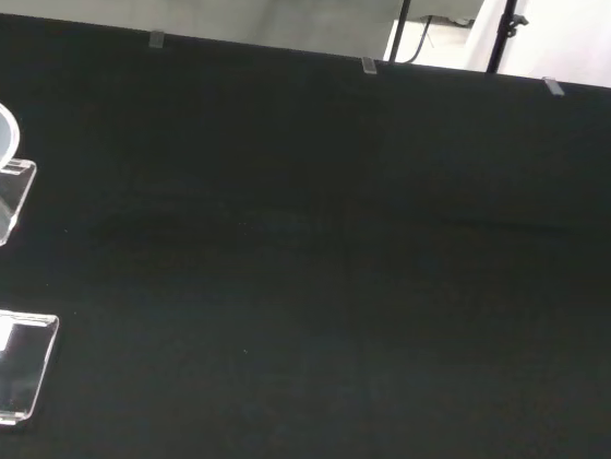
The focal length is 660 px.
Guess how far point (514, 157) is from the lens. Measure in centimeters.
87 centimeters

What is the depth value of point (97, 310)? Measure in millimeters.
579 millimeters

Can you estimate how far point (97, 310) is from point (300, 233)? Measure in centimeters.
22 centimeters

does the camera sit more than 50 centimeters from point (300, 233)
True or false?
True

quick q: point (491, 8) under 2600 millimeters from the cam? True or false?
True

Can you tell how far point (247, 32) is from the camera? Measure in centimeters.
125 centimeters

